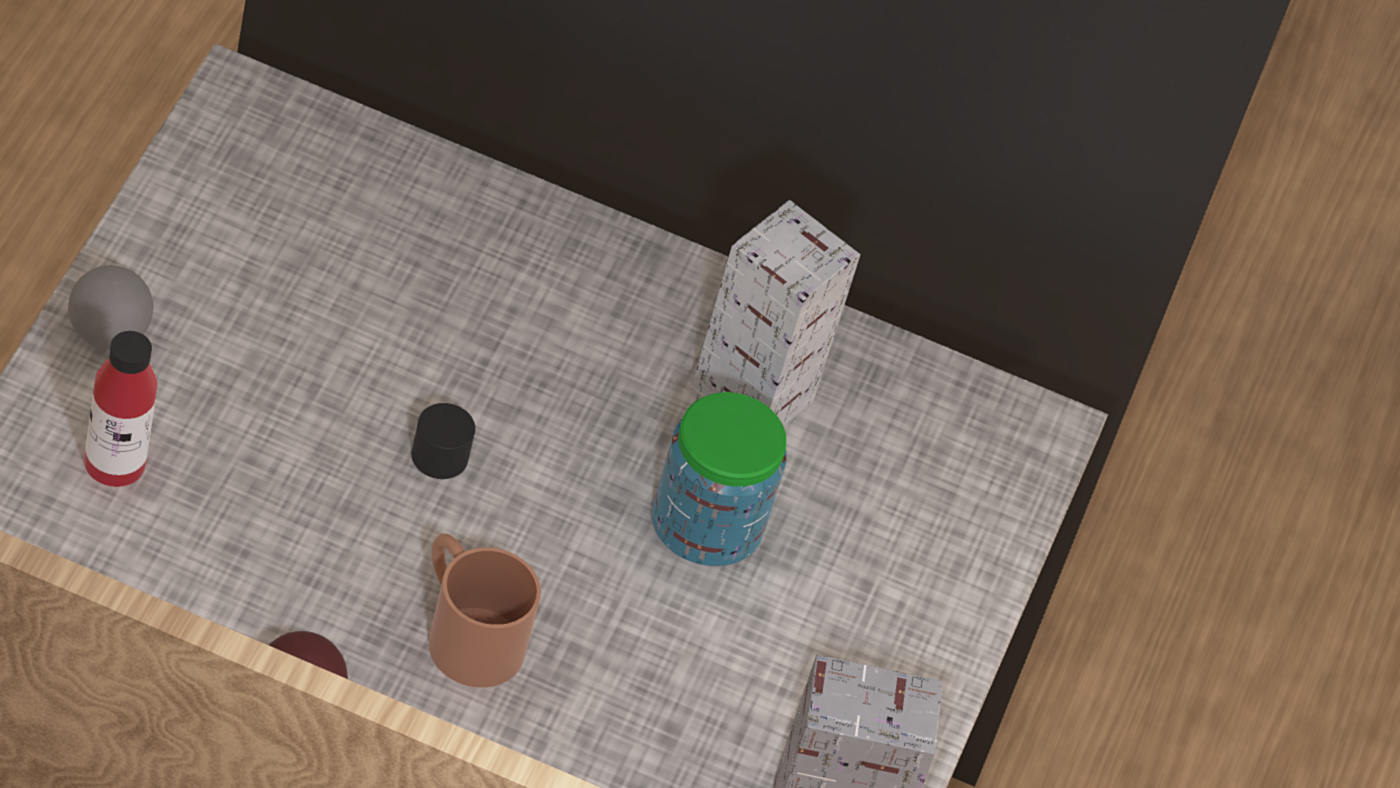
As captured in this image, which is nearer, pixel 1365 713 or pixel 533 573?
pixel 533 573

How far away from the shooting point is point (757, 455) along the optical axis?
11.813ft

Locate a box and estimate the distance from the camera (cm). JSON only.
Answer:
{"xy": [777, 313], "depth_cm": 364.4}

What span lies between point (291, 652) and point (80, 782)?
0.511 m

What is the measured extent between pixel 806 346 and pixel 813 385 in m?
0.081

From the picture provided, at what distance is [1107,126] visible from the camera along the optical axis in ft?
12.297

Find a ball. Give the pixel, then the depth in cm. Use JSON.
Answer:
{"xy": [109, 305], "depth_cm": 365.1}

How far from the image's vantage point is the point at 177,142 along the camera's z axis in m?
3.839

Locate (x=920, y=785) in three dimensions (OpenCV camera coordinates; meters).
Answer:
(0.156, 0.276, 3.433)

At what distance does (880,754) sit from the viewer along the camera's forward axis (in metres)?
3.411

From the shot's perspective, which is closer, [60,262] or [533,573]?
[533,573]

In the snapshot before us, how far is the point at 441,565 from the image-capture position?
3.591m

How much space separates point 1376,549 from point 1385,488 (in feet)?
0.254

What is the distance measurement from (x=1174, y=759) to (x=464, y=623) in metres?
1.131

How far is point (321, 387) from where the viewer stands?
146.17 inches

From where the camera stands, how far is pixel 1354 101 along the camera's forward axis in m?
5.019

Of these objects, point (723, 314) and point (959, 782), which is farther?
point (959, 782)

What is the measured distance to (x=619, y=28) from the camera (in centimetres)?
386.7

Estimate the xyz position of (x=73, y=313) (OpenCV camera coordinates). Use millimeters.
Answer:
(-472, -61, 3665)
